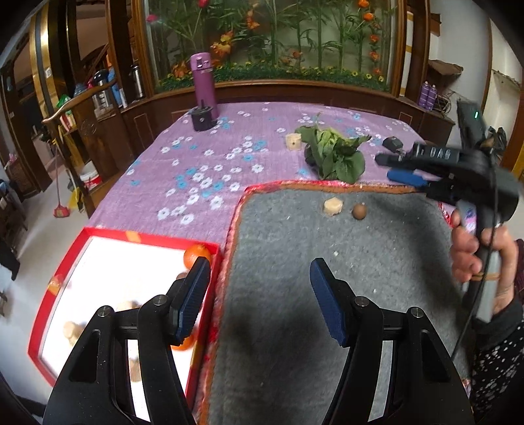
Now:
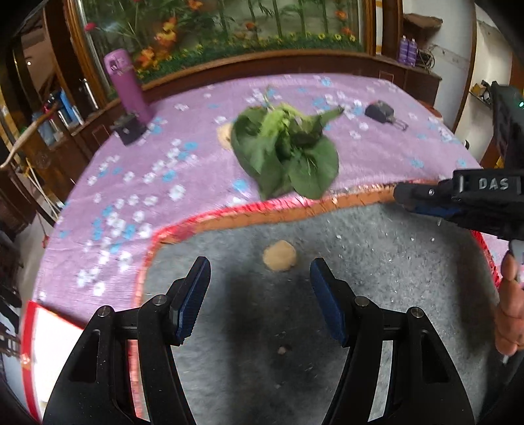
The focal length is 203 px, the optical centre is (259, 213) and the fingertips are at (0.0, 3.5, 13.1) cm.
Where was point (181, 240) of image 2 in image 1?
[270, 191]
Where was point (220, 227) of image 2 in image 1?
[296, 188]
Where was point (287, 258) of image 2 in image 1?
[338, 206]
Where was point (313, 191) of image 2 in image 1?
[349, 180]
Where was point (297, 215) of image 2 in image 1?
[340, 190]
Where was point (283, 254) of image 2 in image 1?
[335, 204]
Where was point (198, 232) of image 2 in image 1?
[283, 188]
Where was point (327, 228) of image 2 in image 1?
[356, 199]
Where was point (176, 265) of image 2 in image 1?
[268, 204]
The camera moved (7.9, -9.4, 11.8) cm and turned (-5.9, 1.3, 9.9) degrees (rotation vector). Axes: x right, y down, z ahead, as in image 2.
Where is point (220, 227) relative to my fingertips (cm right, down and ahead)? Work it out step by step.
In image 1: (296, 188)
Lens distortion: small
Without the rotation = (296, 188) rotated by (5.9, -1.3, -9.9) degrees = (285, 161)
Disparity in y = 161 - 227 = -66 px
Pixels from centre = 161 - 213 = -52 px
Depth = (focal length * move down - pixels from centre * move ahead) / disparity = (203 * (-9.4) - (-52) * 11.8) / (-66) = (-1908.2 - (-613.6)) / (-66) = -1294.6 / (-66) = 19.6 cm
Right of the camera = (x - centre x) * depth / focal length = (220 - 259) * 19.6 / 203 = -3.8 cm
Down from the camera = (y - centre y) * depth / focal length = (227 - 213) * 19.6 / 203 = 1.4 cm
From the fingertips = (right, down, depth) - fingertips = (-3.8, 1.4, 19.6) - (0.0, 3.5, 13.1) = (-3.8, -2.1, 6.5) cm
Is that point where the fingertips would close? no
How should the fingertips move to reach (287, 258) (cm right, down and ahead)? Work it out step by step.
In image 1: (338, 206)
Lens distortion: small
Without the rotation = (338, 206) rotated by (5.9, -1.3, -9.9) degrees = (330, 172)
Disparity in y = 172 - 258 = -86 px
Pixels from centre = 172 - 213 = -41 px
Depth = (focal length * move down - pixels from centre * move ahead) / disparity = (203 * (-9.4) - (-41) * 11.8) / (-86) = (-1908.2 - (-483.8)) / (-86) = -1424.4 / (-86) = 16.6 cm
Right of the camera ~ 2.4 cm
Down from the camera ~ 3.8 cm
From the fingertips = (right, down, depth) - fingertips = (2.4, 3.8, 16.6) - (0.0, 3.5, 13.1) = (2.4, 0.3, 3.5) cm
Is that point where the fingertips would close? no
